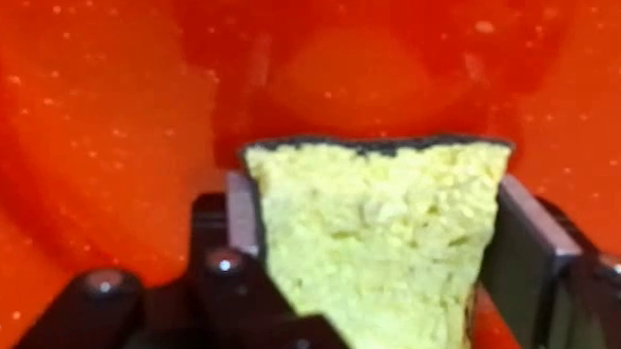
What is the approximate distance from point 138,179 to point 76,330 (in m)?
0.07

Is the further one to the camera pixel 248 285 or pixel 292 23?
pixel 292 23

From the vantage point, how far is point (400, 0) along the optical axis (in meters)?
0.15

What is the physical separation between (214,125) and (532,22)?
67mm

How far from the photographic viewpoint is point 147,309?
11.8 centimetres

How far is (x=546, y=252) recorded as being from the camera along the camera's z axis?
0.459ft

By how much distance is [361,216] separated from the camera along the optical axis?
155 mm

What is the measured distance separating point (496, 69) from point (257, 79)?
48 mm

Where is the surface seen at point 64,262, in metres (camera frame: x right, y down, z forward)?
(-0.056, 0.020, 0.171)

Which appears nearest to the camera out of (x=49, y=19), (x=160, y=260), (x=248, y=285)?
(x=248, y=285)

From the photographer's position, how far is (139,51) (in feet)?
0.50

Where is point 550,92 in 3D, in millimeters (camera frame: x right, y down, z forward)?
(49, -17, 165)

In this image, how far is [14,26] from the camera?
148mm

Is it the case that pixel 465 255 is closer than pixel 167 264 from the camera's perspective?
Yes

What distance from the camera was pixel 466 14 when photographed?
0.506 feet

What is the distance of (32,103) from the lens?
157mm

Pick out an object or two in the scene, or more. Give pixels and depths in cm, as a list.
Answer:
- pale yellow-green sponge (368, 270): 15.8 cm
